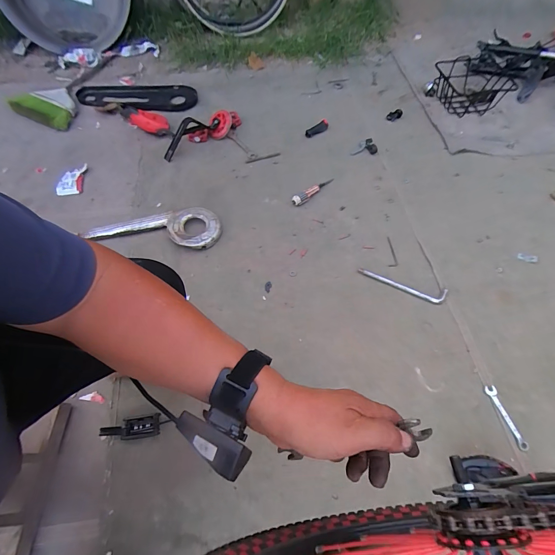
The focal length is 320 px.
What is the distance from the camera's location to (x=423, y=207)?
3.403 feet

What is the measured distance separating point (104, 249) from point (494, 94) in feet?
4.753

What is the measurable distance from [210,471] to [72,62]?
6.266ft

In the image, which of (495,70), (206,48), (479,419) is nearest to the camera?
(479,419)

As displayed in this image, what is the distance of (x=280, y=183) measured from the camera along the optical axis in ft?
3.611

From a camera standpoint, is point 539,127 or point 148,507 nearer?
point 148,507

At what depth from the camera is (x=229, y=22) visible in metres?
1.674

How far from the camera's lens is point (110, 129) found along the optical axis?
126.3 centimetres

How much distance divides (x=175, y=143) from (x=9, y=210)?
3.445 feet

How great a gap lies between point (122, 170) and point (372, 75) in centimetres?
108.4

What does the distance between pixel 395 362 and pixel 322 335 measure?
193 millimetres

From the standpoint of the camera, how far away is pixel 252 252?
3.219 ft

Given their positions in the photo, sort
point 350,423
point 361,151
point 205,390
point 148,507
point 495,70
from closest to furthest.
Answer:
point 350,423 → point 205,390 → point 148,507 → point 361,151 → point 495,70

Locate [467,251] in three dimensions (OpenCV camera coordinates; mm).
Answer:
(570, -78, 962)

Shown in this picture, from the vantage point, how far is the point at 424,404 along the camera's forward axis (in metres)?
0.775

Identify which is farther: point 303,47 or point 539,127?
point 303,47

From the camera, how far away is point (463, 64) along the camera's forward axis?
1.226 m

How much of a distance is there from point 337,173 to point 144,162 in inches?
27.89

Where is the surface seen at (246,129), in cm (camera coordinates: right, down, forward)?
(-12.1, -58.4, 126.7)

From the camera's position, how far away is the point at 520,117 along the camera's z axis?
4.129ft

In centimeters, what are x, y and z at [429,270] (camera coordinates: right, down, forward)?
(44.2, -2.1, 93.6)

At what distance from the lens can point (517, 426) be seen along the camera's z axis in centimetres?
73.3

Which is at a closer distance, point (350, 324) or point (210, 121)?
point (350, 324)
